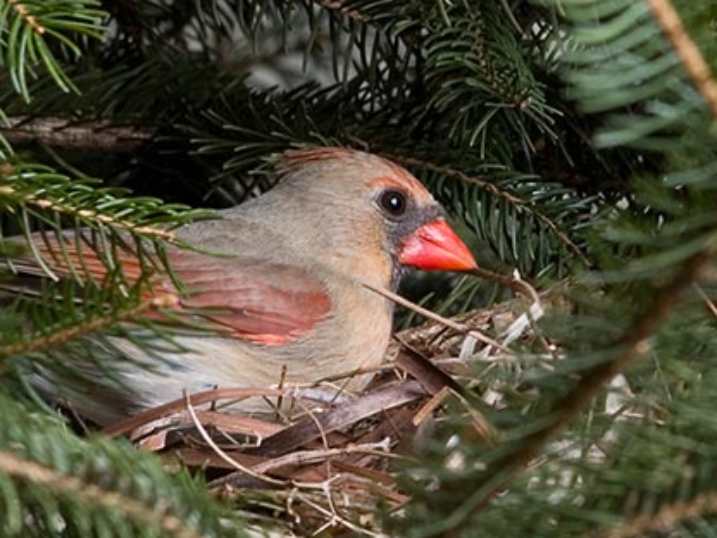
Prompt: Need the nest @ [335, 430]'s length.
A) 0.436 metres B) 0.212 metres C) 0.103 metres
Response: C) 0.103 metres

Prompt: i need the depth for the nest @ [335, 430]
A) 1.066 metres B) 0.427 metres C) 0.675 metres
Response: C) 0.675 metres

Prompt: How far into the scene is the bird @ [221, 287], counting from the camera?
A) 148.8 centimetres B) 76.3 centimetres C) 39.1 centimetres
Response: B) 76.3 centimetres

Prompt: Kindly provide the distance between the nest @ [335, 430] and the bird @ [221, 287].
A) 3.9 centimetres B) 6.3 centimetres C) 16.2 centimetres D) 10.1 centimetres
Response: D) 10.1 centimetres

